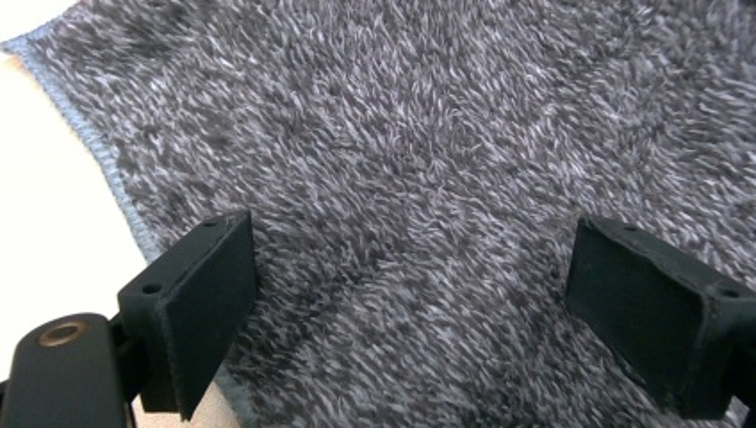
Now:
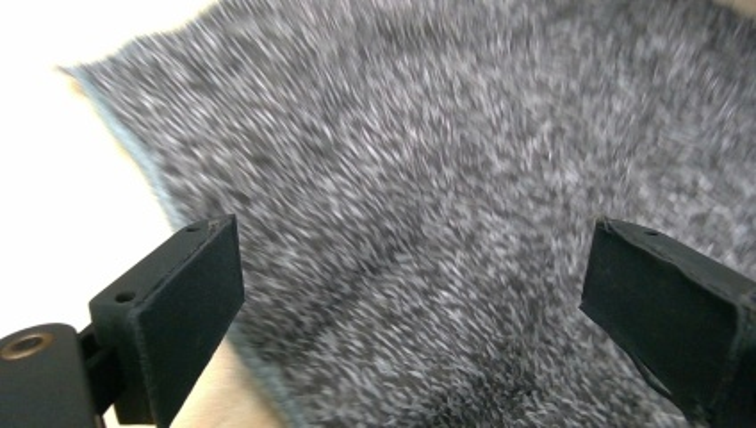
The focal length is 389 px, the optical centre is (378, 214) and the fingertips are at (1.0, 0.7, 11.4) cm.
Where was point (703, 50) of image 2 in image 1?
out of view
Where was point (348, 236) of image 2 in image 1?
[328, 237]
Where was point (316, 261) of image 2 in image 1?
[292, 264]
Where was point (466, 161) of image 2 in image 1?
[458, 148]
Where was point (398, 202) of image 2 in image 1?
[380, 200]
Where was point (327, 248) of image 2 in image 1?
[304, 250]
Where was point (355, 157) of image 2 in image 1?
[331, 138]
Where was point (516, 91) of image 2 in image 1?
[518, 58]
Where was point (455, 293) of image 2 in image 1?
[446, 308]
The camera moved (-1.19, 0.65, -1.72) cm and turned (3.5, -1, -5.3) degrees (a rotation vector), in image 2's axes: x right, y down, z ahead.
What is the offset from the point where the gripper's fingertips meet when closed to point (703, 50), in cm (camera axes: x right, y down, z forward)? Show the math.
In image 1: out of view, so can't triangulate
Depth ≈ 17.1 cm
Right of the camera ≈ 14.5 cm
Down from the camera ≈ -7.3 cm
From the fingertips = (right, down, depth) - fingertips = (14.5, -7.3, 17.1) - (1.0, 0.7, 11.4) = (13.5, -8.0, 5.7) cm
If I closed now, would that point be between the fingertips? no
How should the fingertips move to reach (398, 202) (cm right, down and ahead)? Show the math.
In image 1: (380, 200)
Lens distortion: small
Without the rotation = (380, 200) rotated by (-3.5, 1, 5.3) degrees = (387, 224)
Shift in y = 224 - 202 = 22 px
Pixels from centre = 224 - 214 = 10 px
Depth = (focal length * move down - pixels from centre * move ahead) / shift = (389 * 0.65 - 10 * (-1.72)) / 22 = (252.85 - (-17.2)) / 22 = 270.05 / 22 = 12.3 cm
Right of the camera = (x - centre x) * depth / focal length = (398 - 378) * 12.3 / 389 = 0.6 cm
Down from the camera = (y - centre y) * depth / focal length = (202 - 214) * 12.3 / 389 = -0.4 cm
From the fingertips = (right, down, depth) - fingertips = (0.6, -0.4, 12.3) - (1.0, 0.7, 11.4) = (-0.4, -1.1, 0.9) cm
If I closed now, would that point be between the fingertips? maybe
